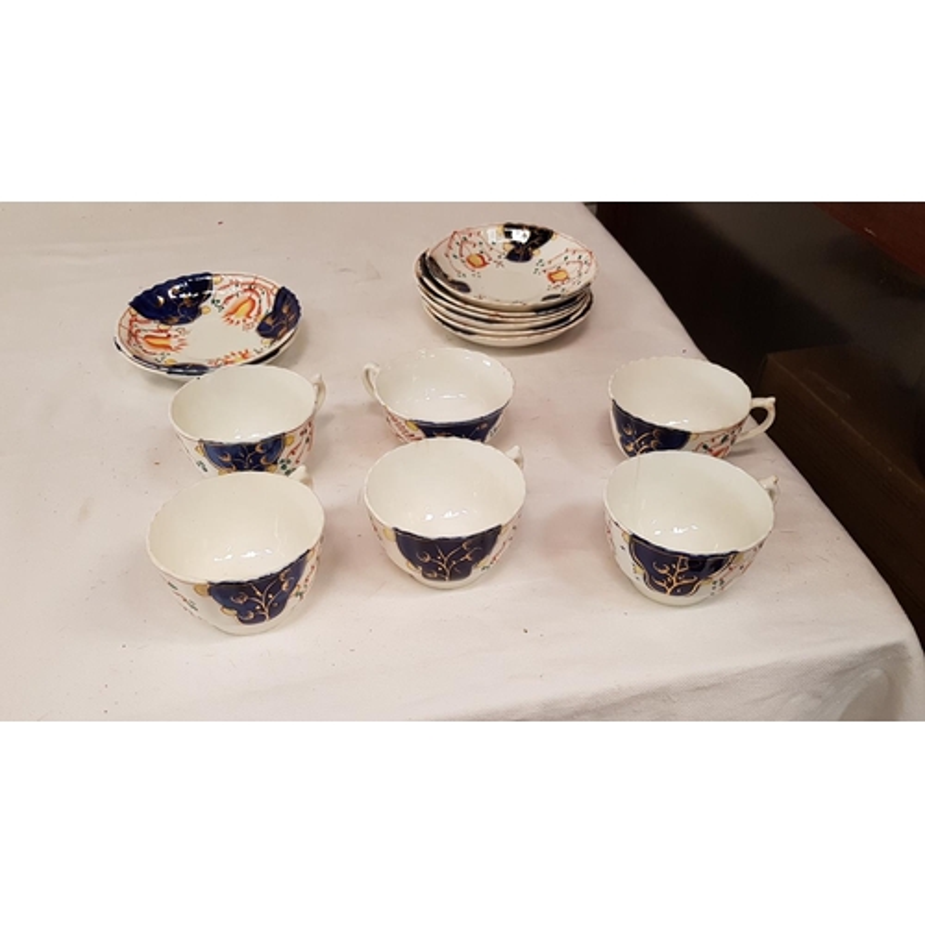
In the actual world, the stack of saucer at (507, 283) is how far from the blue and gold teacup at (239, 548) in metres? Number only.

0.300

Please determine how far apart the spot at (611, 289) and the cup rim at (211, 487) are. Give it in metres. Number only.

0.355

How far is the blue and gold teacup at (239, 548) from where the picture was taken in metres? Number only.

0.738

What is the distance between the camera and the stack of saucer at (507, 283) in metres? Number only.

0.934

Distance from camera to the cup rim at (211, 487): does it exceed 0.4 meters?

yes

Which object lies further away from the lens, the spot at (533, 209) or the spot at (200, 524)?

spot at (533, 209)

